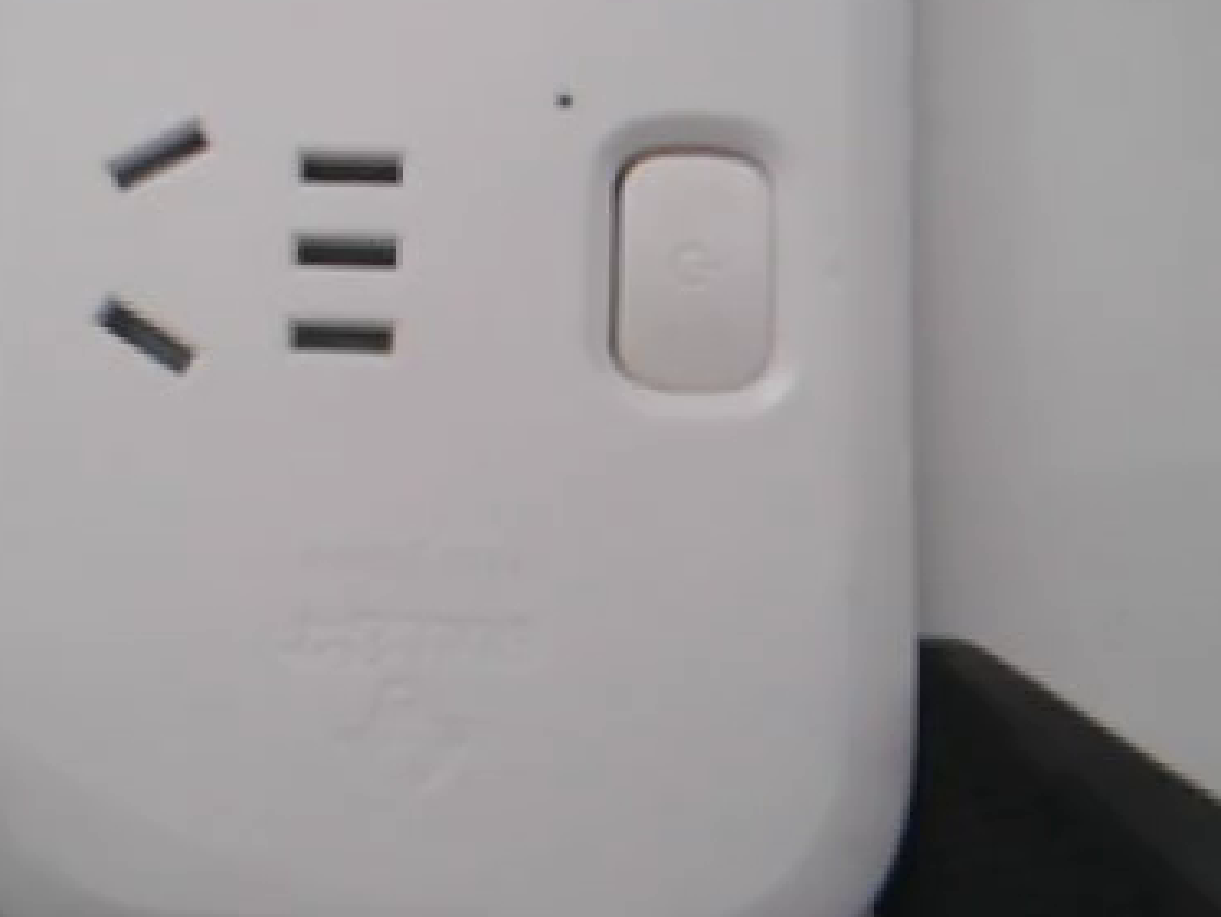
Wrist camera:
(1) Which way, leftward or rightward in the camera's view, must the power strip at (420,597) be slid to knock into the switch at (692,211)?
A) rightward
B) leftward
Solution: A
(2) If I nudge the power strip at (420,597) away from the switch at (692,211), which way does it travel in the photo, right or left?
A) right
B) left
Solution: B
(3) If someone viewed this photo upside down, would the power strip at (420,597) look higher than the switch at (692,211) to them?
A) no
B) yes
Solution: B
